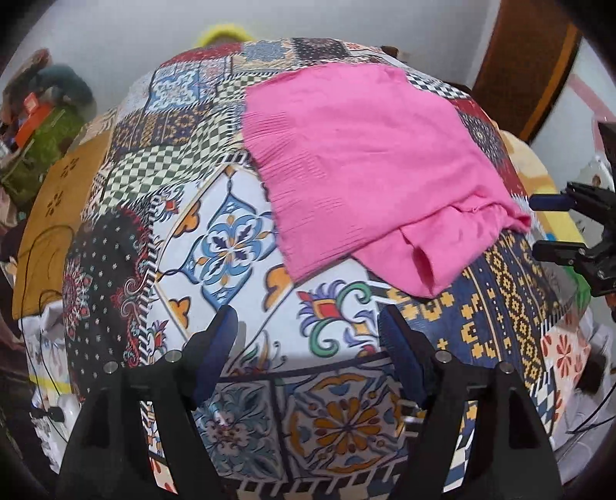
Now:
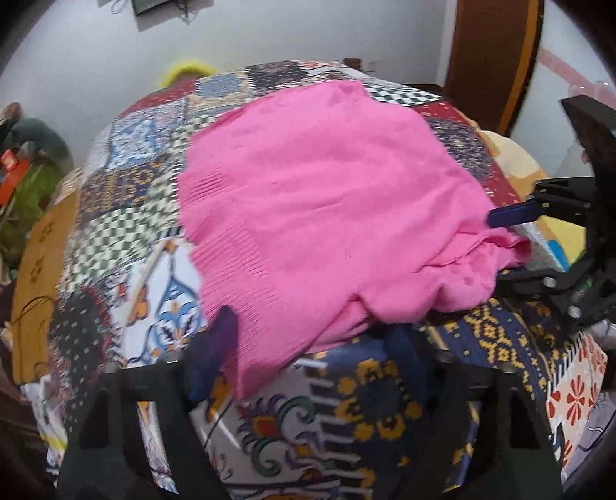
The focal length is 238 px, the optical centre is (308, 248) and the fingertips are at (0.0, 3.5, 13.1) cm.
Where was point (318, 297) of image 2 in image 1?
[373, 210]
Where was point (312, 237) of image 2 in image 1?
[368, 170]
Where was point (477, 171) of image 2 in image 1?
[493, 160]
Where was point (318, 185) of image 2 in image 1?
[370, 137]
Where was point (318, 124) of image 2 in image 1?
[368, 95]
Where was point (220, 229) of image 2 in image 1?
[290, 155]
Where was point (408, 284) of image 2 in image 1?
[440, 216]
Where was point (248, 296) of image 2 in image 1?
[316, 204]
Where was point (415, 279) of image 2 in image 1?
[445, 214]
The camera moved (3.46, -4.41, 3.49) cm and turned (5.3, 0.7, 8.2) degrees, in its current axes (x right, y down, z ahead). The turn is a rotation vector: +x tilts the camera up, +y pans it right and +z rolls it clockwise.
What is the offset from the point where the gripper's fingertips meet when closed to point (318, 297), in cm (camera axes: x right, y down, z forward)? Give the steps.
Match in image 1: (373, 210)
Lens distortion: small
With the camera's turn undone = (373, 210) rotated by (-5.3, -0.7, -8.2) degrees = (365, 224)
Disparity in y = 224 - 297 = -73 px
Pixels from centre = 224 - 248 = -24 px
Depth = (focal length * move down - pixels from centre * move ahead) / disparity = (238 * (-4.41) - (-24) * 3.49) / (-73) = (-1049.58 - (-83.76)) / (-73) = -965.82 / (-73) = 13.2 cm
Right of the camera = (x - centre x) * depth / focal length = (318 - 308) * 13.2 / 238 = 0.6 cm
Down from the camera = (y - centre y) * depth / focal length = (297 - 248) * 13.2 / 238 = 2.7 cm
Offset = (right, down, depth) - fingertips = (0.6, 2.7, 13.2) - (0.0, 3.5, 13.1) = (0.6, -0.8, 0.1) cm
Would closing now pinch that exact spot? yes
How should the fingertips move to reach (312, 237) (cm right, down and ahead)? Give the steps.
Match in image 1: (368, 170)
Lens distortion: too large to triangulate
Estimated depth ~ 15.1 cm
Right of the camera = (x - centre x) * depth / focal length = (312 - 308) * 15.1 / 238 = 0.3 cm
Down from the camera = (y - centre y) * depth / focal length = (237 - 248) * 15.1 / 238 = -0.7 cm
Offset = (right, down, depth) - fingertips = (0.3, -0.7, 15.1) - (0.0, 3.5, 13.1) = (0.3, -4.2, 2.0) cm
Would closing now pinch that exact spot? no
